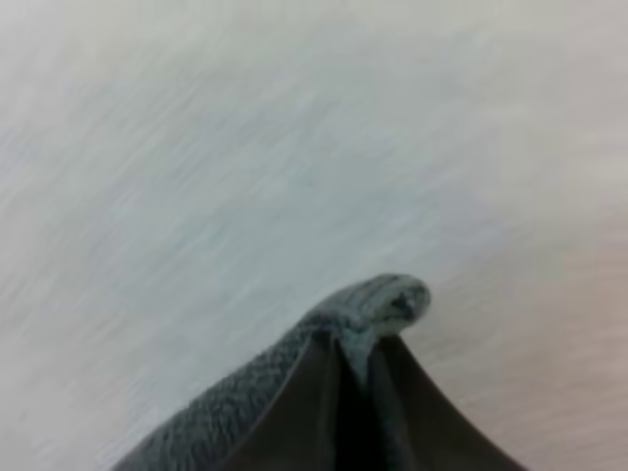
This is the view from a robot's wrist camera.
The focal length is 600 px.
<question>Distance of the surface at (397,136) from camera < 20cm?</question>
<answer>No</answer>
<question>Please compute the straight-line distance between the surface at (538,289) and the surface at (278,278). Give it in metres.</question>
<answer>Roughly 0.110m.</answer>
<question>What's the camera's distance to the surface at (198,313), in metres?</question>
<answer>About 0.266m.</answer>
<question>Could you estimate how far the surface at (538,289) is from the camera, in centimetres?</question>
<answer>The camera is 24.7cm from the surface at (538,289).</answer>
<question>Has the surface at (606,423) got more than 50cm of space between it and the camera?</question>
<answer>No</answer>
